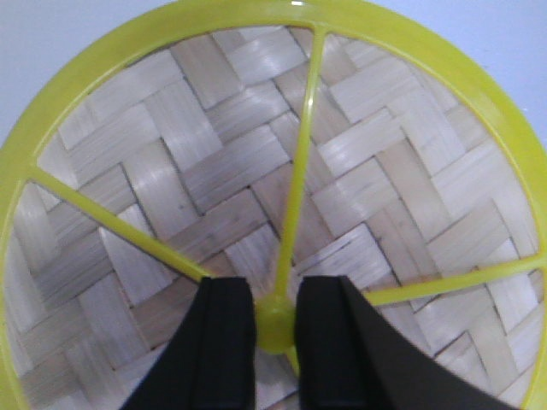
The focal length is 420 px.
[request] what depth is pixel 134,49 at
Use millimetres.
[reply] It's roughly 168 millimetres from the lens.
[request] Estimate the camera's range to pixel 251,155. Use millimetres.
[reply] Around 157 millimetres.
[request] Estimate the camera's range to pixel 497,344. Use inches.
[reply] About 6.0 inches.
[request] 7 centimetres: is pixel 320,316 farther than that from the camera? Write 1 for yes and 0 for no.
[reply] 1
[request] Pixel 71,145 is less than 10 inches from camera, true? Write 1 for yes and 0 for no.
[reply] 1
